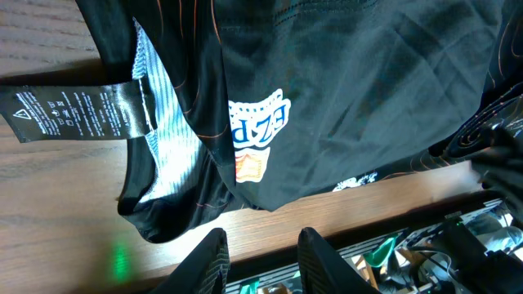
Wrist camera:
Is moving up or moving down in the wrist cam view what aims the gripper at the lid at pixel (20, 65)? not in this picture
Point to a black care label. (78, 110)
